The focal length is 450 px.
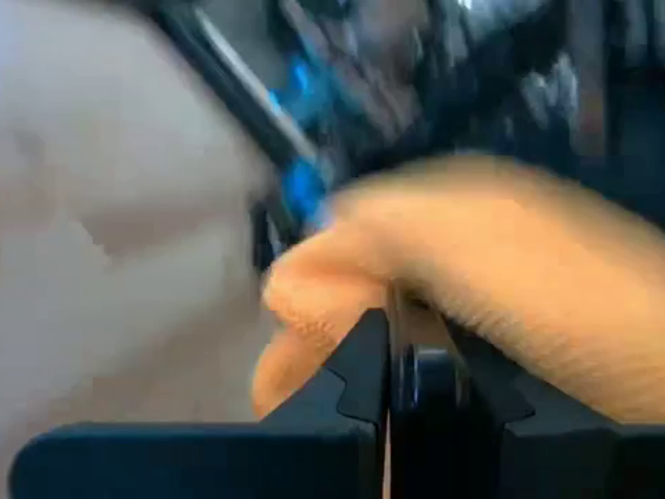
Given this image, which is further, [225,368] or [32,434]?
[225,368]

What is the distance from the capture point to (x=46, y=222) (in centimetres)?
31.9

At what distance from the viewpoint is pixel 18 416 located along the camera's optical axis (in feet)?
0.757

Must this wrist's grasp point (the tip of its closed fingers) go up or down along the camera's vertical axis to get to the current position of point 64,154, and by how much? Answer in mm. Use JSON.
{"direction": "up", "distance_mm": 97}

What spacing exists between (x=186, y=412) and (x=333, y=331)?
0.229 m

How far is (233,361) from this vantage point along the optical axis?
14.59 inches

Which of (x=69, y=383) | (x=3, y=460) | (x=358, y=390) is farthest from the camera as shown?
(x=69, y=383)

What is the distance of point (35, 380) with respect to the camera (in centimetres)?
24.7

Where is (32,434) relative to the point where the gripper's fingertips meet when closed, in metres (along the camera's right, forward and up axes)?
(-0.166, 0.122, -0.072)

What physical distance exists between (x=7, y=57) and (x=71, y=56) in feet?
0.276

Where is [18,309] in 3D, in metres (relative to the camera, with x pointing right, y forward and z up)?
(-0.178, 0.265, -0.034)

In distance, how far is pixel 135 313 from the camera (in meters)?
0.326

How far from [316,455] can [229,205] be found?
508mm

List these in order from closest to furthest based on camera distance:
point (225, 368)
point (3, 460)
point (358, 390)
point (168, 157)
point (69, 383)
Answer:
point (358, 390) → point (3, 460) → point (69, 383) → point (225, 368) → point (168, 157)

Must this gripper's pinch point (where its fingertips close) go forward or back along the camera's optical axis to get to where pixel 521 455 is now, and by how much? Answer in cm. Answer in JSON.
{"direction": "back", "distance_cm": 5.7}

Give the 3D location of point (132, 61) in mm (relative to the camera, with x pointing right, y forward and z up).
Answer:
(-247, 571, 232)

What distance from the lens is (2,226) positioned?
29.2 centimetres

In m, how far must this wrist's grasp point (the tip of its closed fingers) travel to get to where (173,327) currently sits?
0.275

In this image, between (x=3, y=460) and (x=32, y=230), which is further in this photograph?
(x=32, y=230)

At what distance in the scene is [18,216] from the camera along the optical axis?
1.003 feet

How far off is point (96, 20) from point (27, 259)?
0.412 meters

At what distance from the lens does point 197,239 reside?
1.440 ft

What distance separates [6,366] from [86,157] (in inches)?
8.25

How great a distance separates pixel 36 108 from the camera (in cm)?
38.5

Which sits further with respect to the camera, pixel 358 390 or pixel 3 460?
pixel 3 460

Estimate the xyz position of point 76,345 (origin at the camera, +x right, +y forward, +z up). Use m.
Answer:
(-0.153, 0.278, -0.058)
